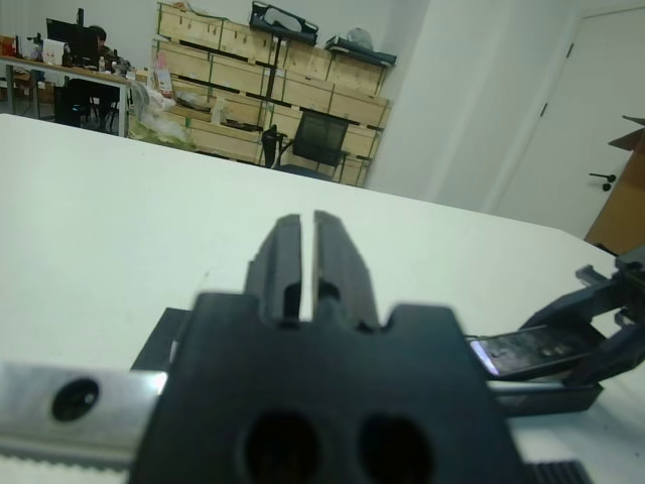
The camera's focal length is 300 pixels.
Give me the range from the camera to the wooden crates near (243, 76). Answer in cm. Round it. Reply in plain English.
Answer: Relative to the camera, the wooden crates near (243, 76) sits at a depth of 254 centimeters.
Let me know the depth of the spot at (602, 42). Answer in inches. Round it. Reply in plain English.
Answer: The spot at (602, 42) is at a depth of 78 inches.
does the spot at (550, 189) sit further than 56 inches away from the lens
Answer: yes
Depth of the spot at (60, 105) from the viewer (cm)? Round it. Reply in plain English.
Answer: The z-distance from the camera to the spot at (60, 105) is 278 centimeters.
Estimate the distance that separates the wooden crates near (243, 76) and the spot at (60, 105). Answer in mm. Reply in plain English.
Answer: From the wooden crates near (243, 76) to the spot at (60, 105) it is 1806 millimeters.
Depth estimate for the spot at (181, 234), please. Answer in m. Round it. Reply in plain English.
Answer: From the lens, the spot at (181, 234) is about 0.29 meters away.
